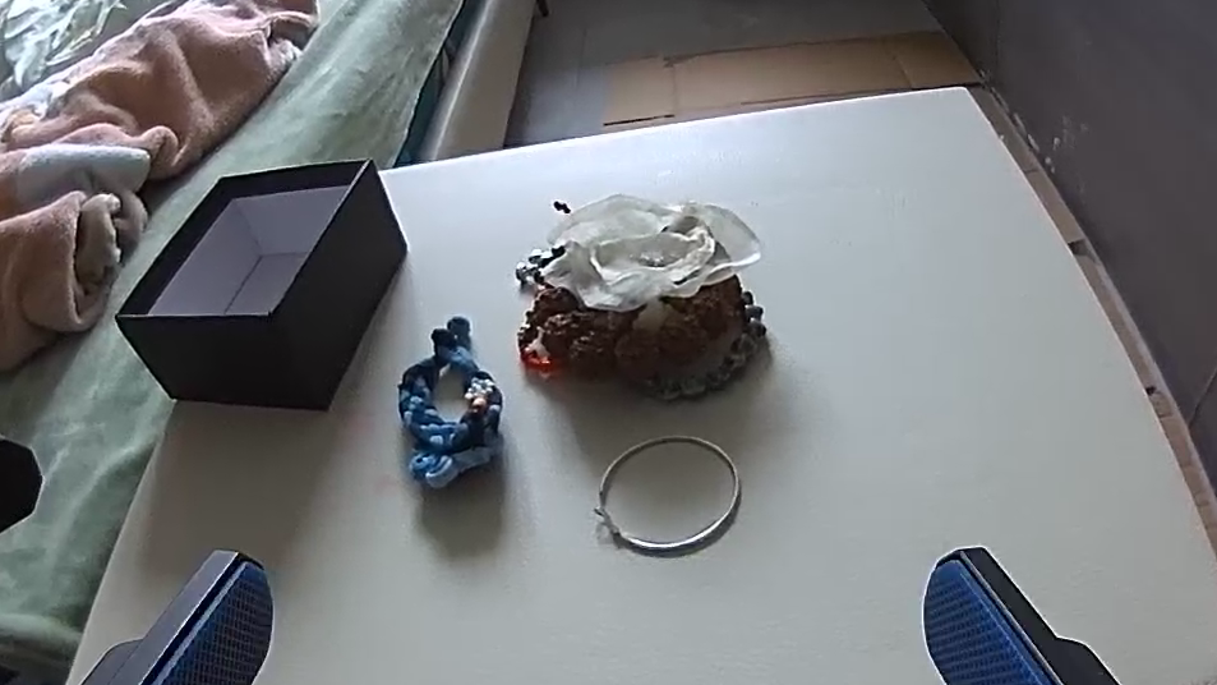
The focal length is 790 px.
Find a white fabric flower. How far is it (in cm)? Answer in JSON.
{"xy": [660, 242], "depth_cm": 32.7}
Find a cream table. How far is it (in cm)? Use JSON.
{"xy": [903, 606], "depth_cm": 22.5}
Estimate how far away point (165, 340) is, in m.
0.330
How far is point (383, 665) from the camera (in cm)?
24.8
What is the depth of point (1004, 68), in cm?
111.3
